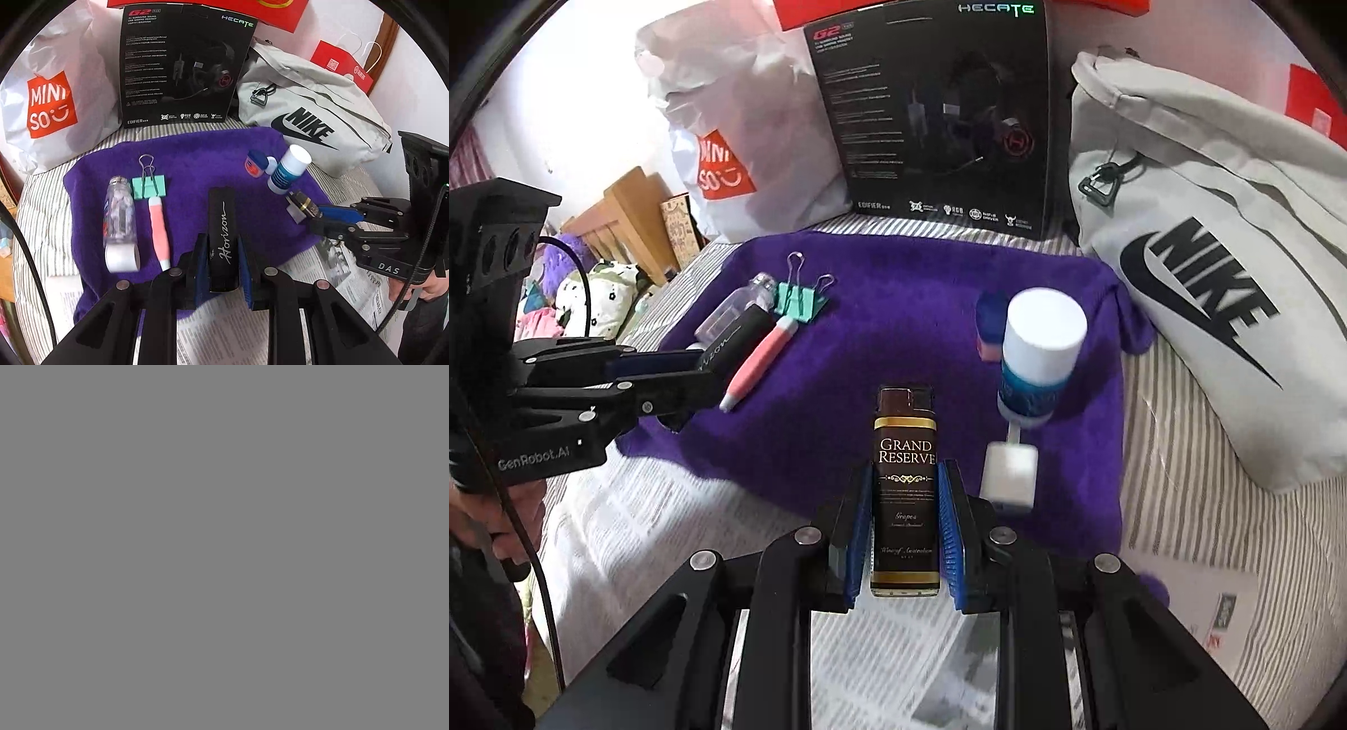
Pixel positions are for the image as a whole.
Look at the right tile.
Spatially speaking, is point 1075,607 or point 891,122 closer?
point 1075,607

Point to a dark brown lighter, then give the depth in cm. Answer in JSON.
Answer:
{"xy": [906, 489], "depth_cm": 11.2}

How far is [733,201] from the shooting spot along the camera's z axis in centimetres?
30.0

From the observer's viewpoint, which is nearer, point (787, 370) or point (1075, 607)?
point (1075, 607)

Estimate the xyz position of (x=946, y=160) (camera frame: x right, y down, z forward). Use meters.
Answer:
(0.037, -0.198, 0.261)

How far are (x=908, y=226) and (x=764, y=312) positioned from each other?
0.23 m

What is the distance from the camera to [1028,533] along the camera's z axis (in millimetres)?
154

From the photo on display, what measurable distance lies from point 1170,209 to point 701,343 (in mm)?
354

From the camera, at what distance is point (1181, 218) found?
14.5 centimetres

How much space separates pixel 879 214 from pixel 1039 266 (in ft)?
0.67

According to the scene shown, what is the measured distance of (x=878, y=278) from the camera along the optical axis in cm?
27.5

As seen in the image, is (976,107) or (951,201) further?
(951,201)

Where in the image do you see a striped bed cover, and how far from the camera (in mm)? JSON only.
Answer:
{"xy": [1195, 449], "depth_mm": 160}

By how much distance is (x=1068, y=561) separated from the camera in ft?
0.23

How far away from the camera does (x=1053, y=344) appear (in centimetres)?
12.9

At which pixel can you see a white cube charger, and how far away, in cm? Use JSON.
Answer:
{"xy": [1011, 474], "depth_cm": 14.9}

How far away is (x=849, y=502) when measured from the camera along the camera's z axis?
0.09 meters

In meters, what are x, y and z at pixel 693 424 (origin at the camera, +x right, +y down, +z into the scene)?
(-0.160, 0.033, 0.226)

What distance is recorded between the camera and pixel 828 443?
203 mm

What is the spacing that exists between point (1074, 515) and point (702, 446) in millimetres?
237
